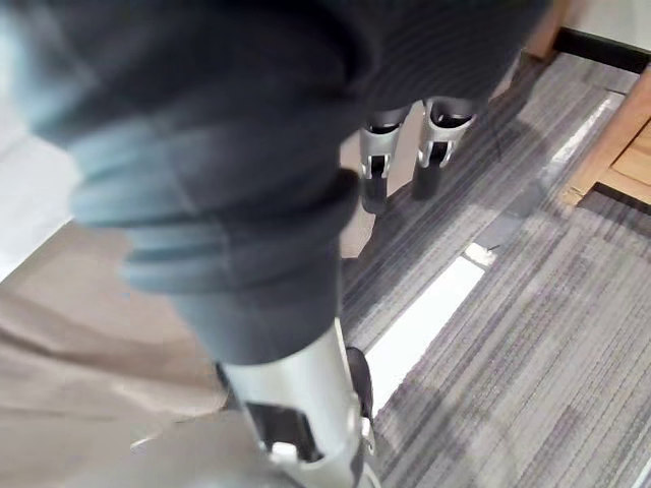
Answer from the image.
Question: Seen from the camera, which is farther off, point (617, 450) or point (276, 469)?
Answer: point (617, 450)

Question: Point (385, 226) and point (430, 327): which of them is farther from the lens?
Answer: point (385, 226)

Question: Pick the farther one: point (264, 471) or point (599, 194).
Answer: point (599, 194)

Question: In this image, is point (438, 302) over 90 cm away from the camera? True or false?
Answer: false

